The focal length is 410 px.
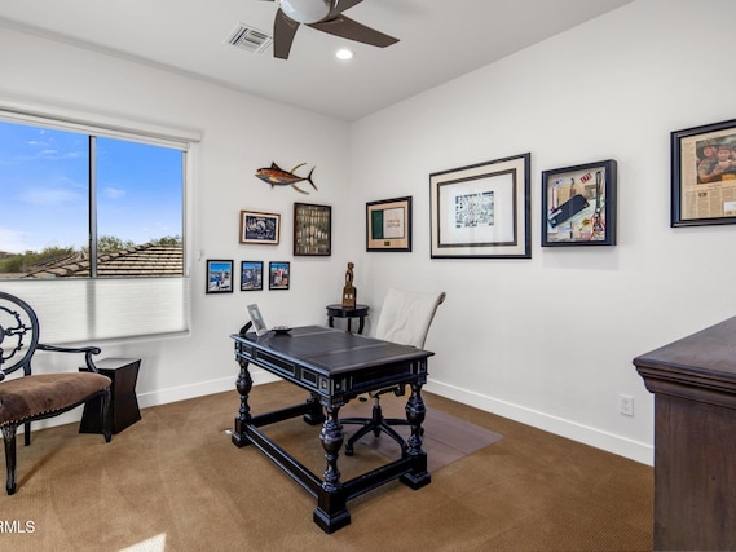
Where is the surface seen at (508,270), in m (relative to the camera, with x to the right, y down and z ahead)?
(1.14, -0.04, 3.35)

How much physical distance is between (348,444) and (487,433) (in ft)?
3.54

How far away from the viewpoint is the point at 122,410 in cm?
298

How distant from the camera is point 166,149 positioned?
141 inches

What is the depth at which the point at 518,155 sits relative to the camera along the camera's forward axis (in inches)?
129

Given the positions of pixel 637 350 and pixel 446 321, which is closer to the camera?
pixel 637 350

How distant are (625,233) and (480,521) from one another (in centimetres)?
198

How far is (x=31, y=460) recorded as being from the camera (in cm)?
248

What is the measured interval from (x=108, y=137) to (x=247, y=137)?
123 cm

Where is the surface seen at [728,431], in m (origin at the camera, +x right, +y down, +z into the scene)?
(0.60, 0.26, 0.70)

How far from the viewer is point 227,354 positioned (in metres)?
3.95

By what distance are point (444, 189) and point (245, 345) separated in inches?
89.9

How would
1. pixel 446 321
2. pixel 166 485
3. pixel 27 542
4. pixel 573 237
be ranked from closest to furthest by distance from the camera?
pixel 27 542
pixel 166 485
pixel 573 237
pixel 446 321

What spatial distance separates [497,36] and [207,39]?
2130 millimetres

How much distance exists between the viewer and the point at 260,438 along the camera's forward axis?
2593 mm

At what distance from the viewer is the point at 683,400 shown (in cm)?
75

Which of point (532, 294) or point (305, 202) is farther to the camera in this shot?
point (305, 202)

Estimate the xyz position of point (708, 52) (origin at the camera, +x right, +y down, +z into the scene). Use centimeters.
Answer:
(193, -127, 238)

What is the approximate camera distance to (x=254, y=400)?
12.1 ft

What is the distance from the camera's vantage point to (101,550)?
175cm

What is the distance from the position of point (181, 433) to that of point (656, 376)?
3.04 meters

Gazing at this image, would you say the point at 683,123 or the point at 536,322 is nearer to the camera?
the point at 683,123

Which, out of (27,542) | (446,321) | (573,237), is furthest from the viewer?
(446,321)
